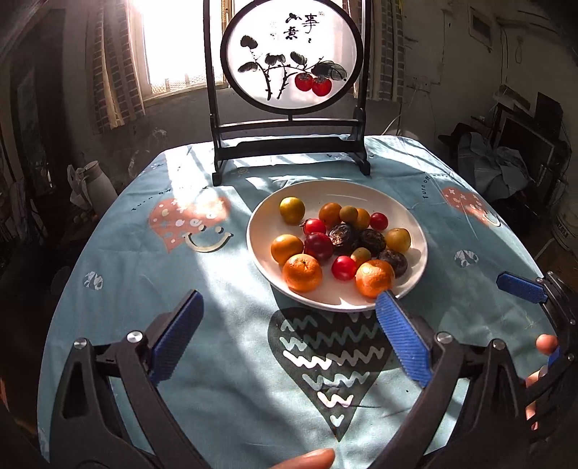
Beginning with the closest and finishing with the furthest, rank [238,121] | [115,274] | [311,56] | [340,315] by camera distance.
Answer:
[340,315], [115,274], [311,56], [238,121]

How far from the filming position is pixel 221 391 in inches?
6.74

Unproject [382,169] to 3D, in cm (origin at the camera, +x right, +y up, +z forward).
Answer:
(22.7, 14.7, 49.7)

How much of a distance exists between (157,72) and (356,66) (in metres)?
1.020

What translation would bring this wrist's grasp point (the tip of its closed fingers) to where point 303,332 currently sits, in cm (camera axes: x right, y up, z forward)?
(1.6, -7.9, 9.5)

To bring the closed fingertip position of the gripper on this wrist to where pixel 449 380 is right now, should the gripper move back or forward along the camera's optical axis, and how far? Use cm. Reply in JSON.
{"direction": "back", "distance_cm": 8.8}

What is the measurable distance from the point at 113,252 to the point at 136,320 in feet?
0.486

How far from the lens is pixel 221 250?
0.317 metres

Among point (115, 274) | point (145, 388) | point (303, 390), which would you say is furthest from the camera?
point (115, 274)

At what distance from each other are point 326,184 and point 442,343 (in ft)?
1.165

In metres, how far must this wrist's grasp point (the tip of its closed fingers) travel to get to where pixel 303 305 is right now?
0.128

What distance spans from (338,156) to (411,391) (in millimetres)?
546

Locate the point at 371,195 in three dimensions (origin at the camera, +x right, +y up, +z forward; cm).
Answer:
(14.6, 5.9, 37.6)

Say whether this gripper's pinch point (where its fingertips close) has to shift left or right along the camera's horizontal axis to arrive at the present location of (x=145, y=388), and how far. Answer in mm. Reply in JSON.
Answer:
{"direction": "left", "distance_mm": 40}

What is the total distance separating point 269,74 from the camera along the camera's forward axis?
394 millimetres

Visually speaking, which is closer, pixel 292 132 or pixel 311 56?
pixel 311 56

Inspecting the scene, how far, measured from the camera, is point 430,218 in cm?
35.0

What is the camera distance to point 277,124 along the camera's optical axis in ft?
1.517

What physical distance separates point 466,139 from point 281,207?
1147 millimetres

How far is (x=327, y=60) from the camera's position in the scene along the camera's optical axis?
1.184 ft

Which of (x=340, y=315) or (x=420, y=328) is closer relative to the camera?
(x=420, y=328)

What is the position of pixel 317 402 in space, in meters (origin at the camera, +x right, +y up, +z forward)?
(0.027, -0.169, 0.166)

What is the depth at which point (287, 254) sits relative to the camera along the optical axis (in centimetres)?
26.8

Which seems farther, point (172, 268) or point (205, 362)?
point (172, 268)

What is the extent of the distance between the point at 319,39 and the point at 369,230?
1.302 ft

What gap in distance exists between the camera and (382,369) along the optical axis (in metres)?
0.186

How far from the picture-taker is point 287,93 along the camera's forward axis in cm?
42.2
